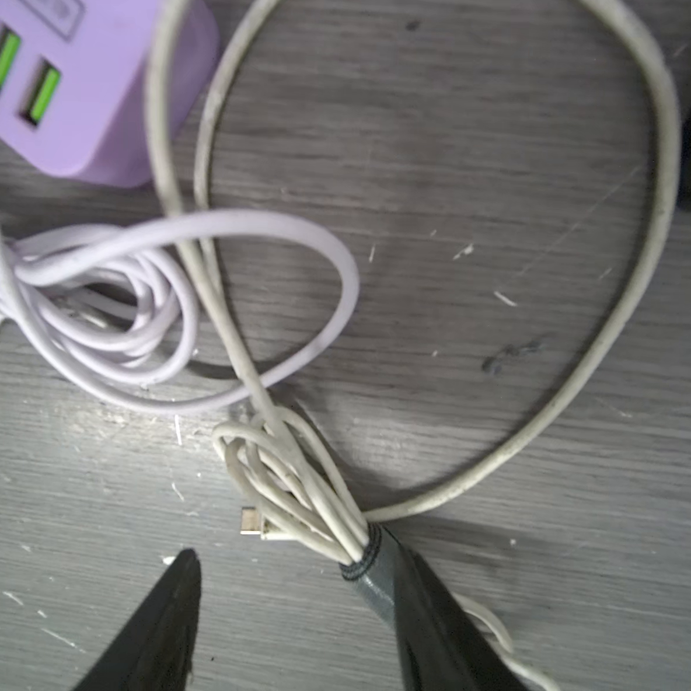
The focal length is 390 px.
lateral move to align with the purple power strip - Left 4.2 cm
gripper line to the purple power strip, vertical (wrist cam) - Up 10.4 cm
end effector to the purple power strip axial - 2.8 cm
